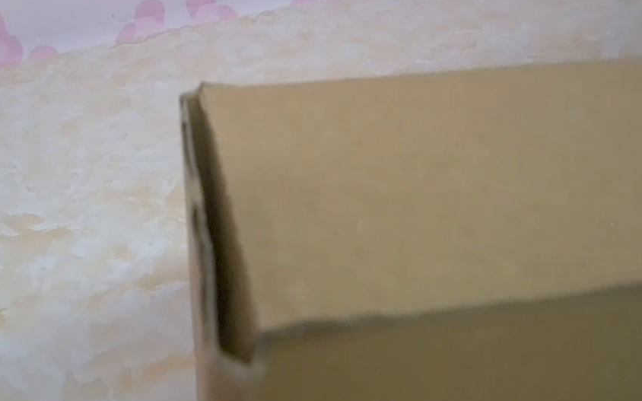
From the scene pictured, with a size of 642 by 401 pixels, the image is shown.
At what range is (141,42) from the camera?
1.529 ft

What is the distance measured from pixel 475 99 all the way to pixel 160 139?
0.303m

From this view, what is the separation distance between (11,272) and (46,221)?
0.041 metres

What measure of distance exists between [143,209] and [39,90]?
189mm

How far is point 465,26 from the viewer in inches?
19.73

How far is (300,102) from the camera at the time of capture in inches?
3.29

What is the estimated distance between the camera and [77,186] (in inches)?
12.40

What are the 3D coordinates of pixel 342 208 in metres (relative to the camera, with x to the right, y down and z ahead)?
(0.002, 0.001, 0.068)

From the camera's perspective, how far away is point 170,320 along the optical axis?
0.814 ft

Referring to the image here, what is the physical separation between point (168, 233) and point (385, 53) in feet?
0.848

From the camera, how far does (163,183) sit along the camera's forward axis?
0.323 m

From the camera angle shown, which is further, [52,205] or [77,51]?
[77,51]

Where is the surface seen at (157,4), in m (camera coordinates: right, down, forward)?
(-0.170, -0.189, 0.501)

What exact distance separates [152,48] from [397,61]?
220 mm

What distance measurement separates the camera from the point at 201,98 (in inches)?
3.17

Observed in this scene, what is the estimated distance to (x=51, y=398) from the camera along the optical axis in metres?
0.213

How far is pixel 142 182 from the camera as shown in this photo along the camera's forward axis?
322 millimetres

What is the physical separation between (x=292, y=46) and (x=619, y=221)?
41.7 centimetres

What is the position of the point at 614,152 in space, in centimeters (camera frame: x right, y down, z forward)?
(4.2, -0.7, 8.8)
